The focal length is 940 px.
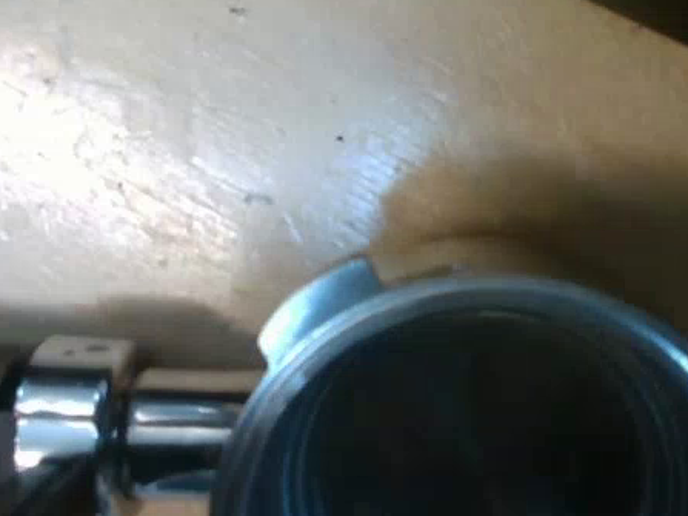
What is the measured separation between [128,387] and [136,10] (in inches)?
2.00

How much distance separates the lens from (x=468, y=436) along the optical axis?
0.121 metres

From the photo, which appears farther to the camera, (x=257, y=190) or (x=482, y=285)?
(x=257, y=190)

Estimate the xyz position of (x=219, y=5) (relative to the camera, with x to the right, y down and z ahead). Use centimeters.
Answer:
(-1.6, -3.4, 12.8)

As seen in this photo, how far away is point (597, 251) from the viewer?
127 mm

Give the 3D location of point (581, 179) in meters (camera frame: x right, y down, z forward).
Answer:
(0.032, -0.011, 0.125)

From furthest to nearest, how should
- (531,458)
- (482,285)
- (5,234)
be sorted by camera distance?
(5,234), (531,458), (482,285)

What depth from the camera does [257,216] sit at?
134 millimetres

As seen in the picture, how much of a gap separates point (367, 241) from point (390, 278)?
0.040m

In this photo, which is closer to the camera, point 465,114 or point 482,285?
point 482,285

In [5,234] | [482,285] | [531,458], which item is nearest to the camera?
[482,285]

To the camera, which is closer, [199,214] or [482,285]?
[482,285]

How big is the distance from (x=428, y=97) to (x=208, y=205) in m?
0.035

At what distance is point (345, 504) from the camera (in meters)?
0.121

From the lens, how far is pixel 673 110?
121 millimetres

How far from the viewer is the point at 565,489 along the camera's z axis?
0.117 meters

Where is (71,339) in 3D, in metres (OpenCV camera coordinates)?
(-0.039, 0.012, 0.137)

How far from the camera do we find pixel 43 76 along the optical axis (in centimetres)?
13.5

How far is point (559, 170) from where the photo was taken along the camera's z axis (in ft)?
0.410

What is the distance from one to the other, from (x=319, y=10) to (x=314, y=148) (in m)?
0.018

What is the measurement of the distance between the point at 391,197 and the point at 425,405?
0.096ft

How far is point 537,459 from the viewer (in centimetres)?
11.9

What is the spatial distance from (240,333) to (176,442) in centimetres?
2.0
